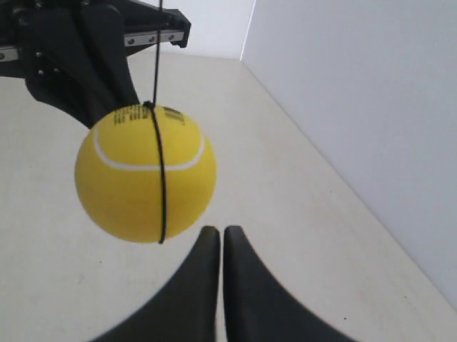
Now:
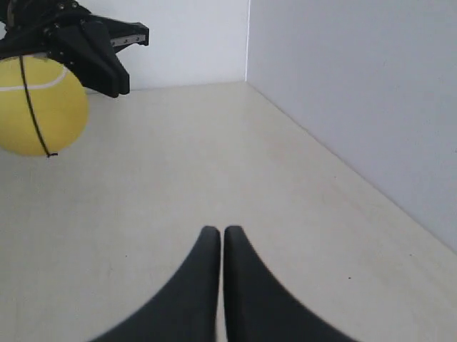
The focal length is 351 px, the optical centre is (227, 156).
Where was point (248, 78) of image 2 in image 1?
[243, 57]
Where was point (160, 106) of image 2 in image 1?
[147, 74]
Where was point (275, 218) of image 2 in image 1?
[270, 235]
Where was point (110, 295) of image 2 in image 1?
[81, 314]
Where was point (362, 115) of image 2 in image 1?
[372, 133]
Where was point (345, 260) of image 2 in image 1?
[342, 296]
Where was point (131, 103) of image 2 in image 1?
hidden
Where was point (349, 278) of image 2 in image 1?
[344, 318]
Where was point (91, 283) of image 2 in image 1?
[59, 295]
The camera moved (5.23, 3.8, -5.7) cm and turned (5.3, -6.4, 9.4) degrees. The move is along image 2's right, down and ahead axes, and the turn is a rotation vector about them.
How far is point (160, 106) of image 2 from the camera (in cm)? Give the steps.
Same point in image 1: (147, 74)
Lens distortion: small
Without the rotation = (147, 74) rotated by (-5.3, 6.4, -9.4) degrees = (179, 119)
Parallax in x = 179 - 160 = 19 px
Pixels from centre = 179 - 227 = -48 px
Depth = (focal length * move right - pixels from centre * move ahead) / parallax = (351 * 5.23 - (-48) * (-5.7)) / 19 = (1835.73 - 273.6) / 19 = 1562.13 / 19 = 82.2 cm
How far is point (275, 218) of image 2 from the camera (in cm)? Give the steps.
Same point in image 1: (270, 235)
Lens distortion: small
Without the rotation = (270, 235) rotated by (-5.3, 6.4, -9.4) degrees = (328, 260)
Parallax in x = 328 - 275 = 53 px
Pixels from centre = 328 - 227 = 101 px
Depth = (focal length * move right - pixels from centre * move ahead) / parallax = (351 * 5.23 - 101 * (-5.7)) / 53 = (1835.73 - (-575.7)) / 53 = 2411.43 / 53 = 45.5 cm
